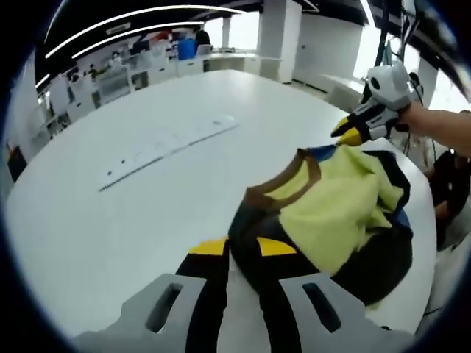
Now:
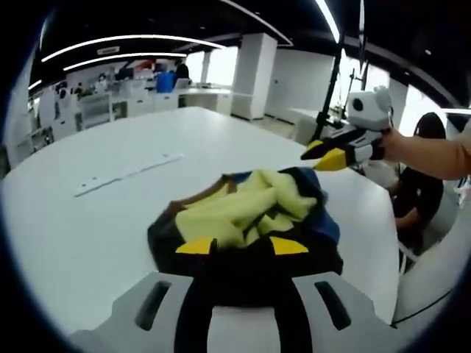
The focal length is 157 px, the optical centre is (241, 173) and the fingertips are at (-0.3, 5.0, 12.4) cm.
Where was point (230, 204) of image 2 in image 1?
[339, 198]
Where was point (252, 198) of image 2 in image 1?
[358, 190]
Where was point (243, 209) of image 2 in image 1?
[362, 206]
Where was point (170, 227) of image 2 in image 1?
[271, 227]
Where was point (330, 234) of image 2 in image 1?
[409, 226]
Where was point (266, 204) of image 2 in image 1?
[375, 196]
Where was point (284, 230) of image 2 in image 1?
[390, 226]
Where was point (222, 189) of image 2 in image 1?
[302, 169]
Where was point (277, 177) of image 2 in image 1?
[372, 161]
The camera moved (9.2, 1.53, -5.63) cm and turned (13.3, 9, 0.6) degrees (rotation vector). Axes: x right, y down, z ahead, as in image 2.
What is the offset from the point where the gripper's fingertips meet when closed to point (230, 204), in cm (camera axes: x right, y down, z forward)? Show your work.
In image 1: (339, 198)
Lens distortion: too large to triangulate
Depth by eye ≈ 18.5 cm
Right of the camera = (x - centre x) * depth / focal length = (230 - 241) * 18.5 / 157 = -1.3 cm
Down from the camera = (y - centre y) * depth / focal length = (204 - 173) * 18.5 / 157 = 3.7 cm
Offset = (right, down, depth) - fingertips = (-1.3, 3.7, 18.5) - (-0.3, 5.0, 12.4) = (-1.0, -1.3, 6.1) cm
Would closing now pinch that exact spot? no
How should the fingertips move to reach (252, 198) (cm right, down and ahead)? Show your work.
In image 1: (358, 190)
Lens distortion: too large to triangulate
Depth by eye ≈ 19.5 cm
Right of the camera = (x - centre x) * depth / focal length = (252 - 241) * 19.5 / 157 = 1.4 cm
Down from the camera = (y - centre y) * depth / focal length = (198 - 173) * 19.5 / 157 = 3.1 cm
Offset = (right, down, depth) - fingertips = (1.4, 3.1, 19.5) - (-0.3, 5.0, 12.4) = (1.7, -1.9, 7.1) cm
Would closing now pinch that exact spot? no
